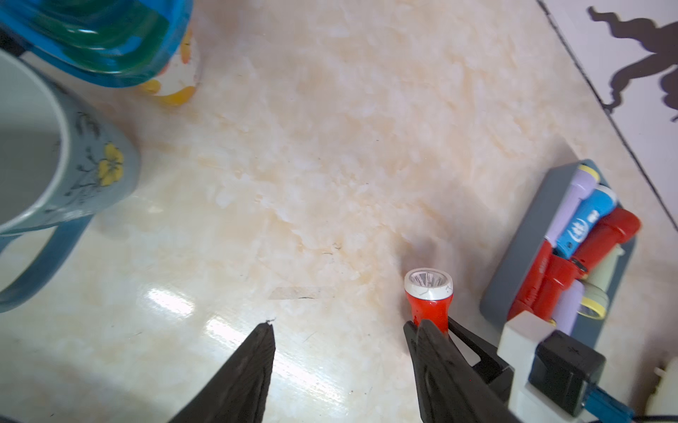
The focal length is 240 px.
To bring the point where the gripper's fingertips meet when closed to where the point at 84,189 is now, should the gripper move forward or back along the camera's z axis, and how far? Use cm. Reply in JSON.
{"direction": "forward", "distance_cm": 2.7}

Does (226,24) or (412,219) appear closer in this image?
(226,24)

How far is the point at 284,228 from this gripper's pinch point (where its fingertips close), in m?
0.156

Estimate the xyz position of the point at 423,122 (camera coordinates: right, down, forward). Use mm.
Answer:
(101, -93, 288)

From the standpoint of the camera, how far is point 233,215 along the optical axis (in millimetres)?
224

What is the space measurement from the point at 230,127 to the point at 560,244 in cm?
42.9

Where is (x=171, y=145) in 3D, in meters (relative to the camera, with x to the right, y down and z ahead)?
(-0.149, -0.049, 0.208)

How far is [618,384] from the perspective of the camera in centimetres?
40.6

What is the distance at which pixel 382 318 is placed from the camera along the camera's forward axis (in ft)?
0.889

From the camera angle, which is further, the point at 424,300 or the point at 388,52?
the point at 388,52

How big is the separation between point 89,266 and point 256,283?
0.426ft

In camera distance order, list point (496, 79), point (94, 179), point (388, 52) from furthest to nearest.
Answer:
point (496, 79) > point (388, 52) > point (94, 179)

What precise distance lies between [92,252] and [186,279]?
0.236 ft

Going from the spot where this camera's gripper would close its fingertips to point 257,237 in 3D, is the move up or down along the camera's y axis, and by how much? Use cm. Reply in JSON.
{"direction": "up", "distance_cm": 2.0}

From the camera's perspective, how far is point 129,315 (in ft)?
0.654

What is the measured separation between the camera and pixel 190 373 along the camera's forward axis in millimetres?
213

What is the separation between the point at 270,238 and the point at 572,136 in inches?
18.76

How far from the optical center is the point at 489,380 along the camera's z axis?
217 mm

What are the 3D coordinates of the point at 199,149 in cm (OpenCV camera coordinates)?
(-12.9, -4.6, 21.5)

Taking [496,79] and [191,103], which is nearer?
[191,103]

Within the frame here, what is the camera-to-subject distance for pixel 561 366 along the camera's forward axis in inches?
6.70

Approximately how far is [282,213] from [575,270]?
0.381 meters

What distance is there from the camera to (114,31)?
11.1 cm

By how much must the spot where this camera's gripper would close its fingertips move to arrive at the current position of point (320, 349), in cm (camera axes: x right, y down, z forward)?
(-2.2, 9.3, 15.4)

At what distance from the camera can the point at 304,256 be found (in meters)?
0.244

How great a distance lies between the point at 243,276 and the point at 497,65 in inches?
15.92

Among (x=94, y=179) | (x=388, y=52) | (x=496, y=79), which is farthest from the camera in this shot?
(x=496, y=79)
